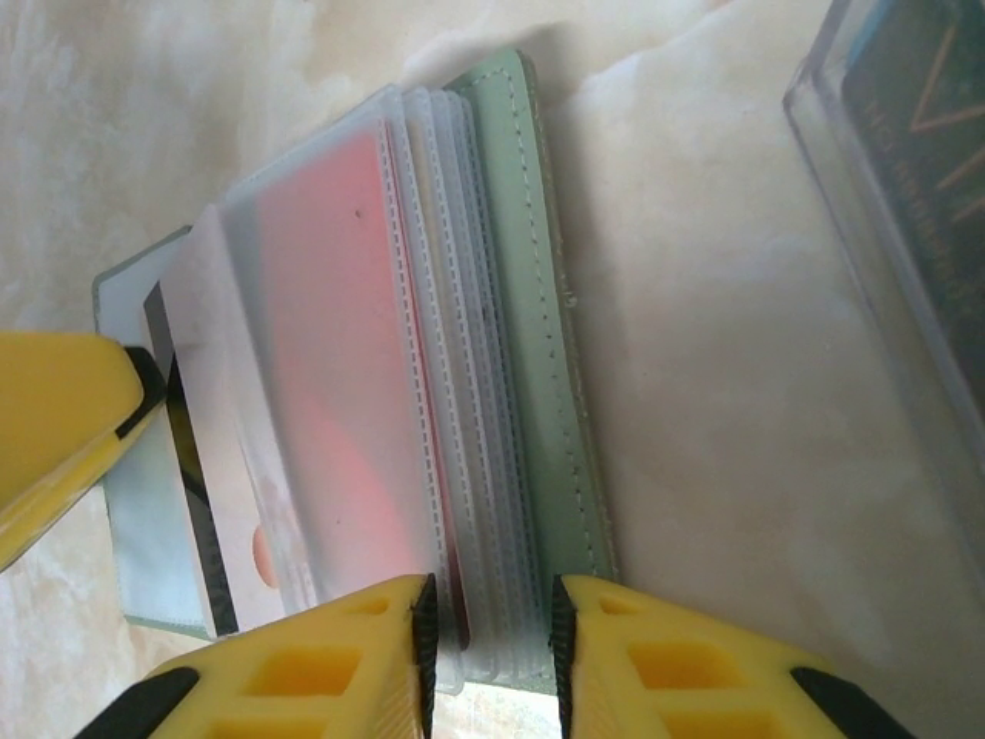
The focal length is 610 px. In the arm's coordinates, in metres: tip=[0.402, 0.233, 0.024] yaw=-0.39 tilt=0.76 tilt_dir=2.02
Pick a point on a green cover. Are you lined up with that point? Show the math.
Green cover: pixel (573, 531)
Spot straight below the gripper: (496, 604)
Gap right in the picture ≈ 0.010 m
Gap up in the picture ≈ 0.010 m
Picture right, in the arm's axes = (cos(yaw), sin(yaw)) = (cos(-0.39), sin(-0.39)) = (0.925, -0.380)
Picture up, in the arm's axes = (-sin(yaw), cos(yaw)) = (0.380, 0.925)
Move = gap right · picture right + gap up · picture up = 0.010 · (0.925, -0.380) + 0.010 · (0.380, 0.925) = (0.013, 0.005) m
Target = tip + move = (0.402, 0.233) + (0.013, 0.005) = (0.415, 0.238) m
Length of the move = √(0.013² + 0.005²) = 0.014 m
Lined up (within 0.02 m)? 0.014 < 0.02, so yes
